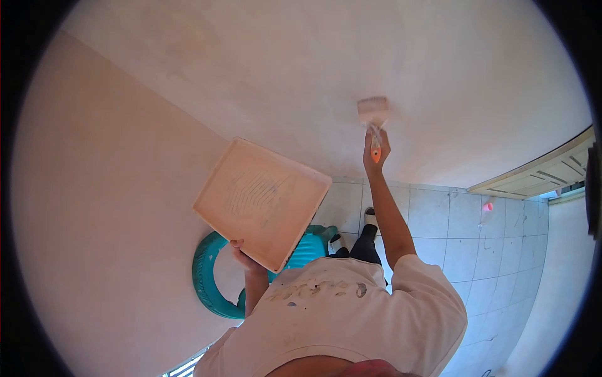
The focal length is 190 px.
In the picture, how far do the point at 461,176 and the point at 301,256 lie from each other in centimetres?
124.4

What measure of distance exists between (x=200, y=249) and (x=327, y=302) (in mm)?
769

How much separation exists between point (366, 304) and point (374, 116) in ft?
1.657

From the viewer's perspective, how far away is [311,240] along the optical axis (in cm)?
106.9

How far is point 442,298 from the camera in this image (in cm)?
20.9

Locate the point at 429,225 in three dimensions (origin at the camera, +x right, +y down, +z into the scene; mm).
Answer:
(956, 261, 1259)

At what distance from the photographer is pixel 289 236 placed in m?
0.522

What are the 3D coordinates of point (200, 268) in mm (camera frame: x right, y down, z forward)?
(-512, 374, 778)

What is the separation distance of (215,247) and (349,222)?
3.252ft

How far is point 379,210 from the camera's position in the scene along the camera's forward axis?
0.514 meters

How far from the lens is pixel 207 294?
77.5 cm

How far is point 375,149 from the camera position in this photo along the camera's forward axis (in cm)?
50.6

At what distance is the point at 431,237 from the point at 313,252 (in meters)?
0.949

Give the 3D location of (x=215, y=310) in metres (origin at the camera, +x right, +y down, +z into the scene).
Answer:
(-0.469, 0.617, 0.780)

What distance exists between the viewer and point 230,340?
230mm

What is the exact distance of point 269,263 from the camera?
19.97 inches

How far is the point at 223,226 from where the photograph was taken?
0.520m
